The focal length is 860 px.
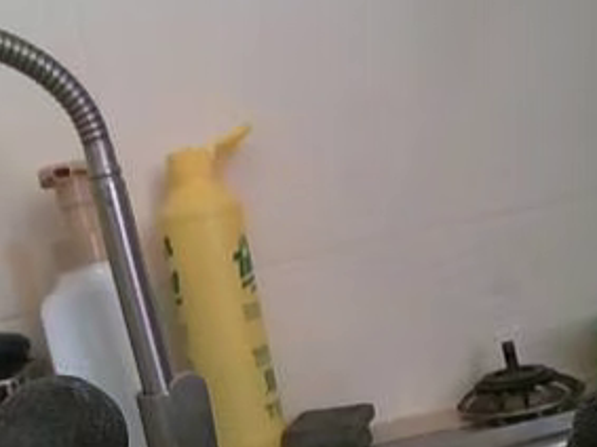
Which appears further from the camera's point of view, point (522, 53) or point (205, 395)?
point (522, 53)

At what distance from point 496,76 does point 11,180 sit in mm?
313

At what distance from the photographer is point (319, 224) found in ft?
1.813

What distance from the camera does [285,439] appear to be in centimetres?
51.3

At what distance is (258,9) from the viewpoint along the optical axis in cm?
55.2

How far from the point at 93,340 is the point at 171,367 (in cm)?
6.0

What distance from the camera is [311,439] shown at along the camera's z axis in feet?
1.662

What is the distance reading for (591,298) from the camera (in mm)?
571

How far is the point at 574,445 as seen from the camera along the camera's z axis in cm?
9.8

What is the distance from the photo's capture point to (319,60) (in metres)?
0.555

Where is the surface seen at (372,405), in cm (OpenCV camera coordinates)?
(4.6, 11.5, 53.2)

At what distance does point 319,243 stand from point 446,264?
0.085 m

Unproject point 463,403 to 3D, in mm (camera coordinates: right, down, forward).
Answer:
(105, 115, 537)

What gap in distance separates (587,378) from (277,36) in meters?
0.297

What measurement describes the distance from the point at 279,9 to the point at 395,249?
0.167 metres

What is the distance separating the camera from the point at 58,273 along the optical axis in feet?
1.746

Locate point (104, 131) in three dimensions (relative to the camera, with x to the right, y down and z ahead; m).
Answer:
(-0.091, -0.042, 0.412)

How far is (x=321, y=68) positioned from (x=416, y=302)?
0.161 meters

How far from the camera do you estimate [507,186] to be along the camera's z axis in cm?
56.6
